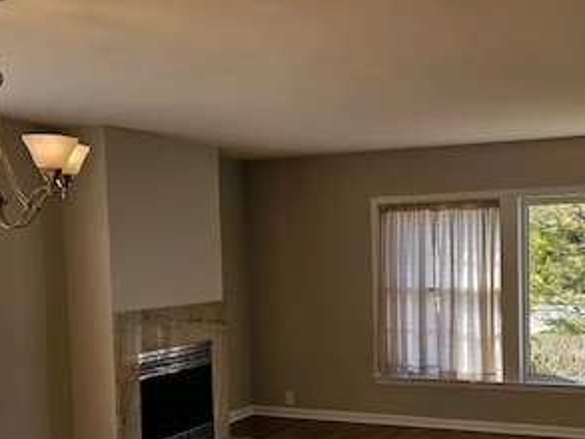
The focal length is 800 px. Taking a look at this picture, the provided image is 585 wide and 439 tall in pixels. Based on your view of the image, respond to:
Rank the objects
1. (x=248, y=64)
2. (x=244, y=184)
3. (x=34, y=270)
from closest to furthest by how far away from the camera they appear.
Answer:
(x=248, y=64), (x=34, y=270), (x=244, y=184)

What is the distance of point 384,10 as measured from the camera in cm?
311

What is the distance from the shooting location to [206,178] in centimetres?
677

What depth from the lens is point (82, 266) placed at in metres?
5.83

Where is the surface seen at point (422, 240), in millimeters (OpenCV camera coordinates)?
(1171, 194, 7118)

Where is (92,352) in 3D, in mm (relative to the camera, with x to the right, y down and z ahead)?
(-1433, 966, 5791)

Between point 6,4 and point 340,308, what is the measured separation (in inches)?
197

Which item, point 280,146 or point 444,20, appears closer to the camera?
point 444,20

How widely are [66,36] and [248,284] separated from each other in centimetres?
479

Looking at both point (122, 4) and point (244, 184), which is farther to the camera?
point (244, 184)

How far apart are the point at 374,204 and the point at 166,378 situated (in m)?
2.50

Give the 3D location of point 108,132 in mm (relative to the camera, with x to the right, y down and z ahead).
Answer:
(-1275, -592, 5780)

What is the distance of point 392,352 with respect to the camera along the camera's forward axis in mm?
7242

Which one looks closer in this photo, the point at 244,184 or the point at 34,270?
the point at 34,270

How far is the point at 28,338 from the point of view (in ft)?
18.3

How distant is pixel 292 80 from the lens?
433 centimetres

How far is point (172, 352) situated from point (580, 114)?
3490mm

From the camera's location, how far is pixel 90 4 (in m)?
3.02

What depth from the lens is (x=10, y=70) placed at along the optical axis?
4073 millimetres

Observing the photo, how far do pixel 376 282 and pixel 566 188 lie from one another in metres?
1.90

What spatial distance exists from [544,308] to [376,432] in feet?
6.08

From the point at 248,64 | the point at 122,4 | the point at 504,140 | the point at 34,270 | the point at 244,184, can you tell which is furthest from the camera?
the point at 244,184

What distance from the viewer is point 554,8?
121 inches
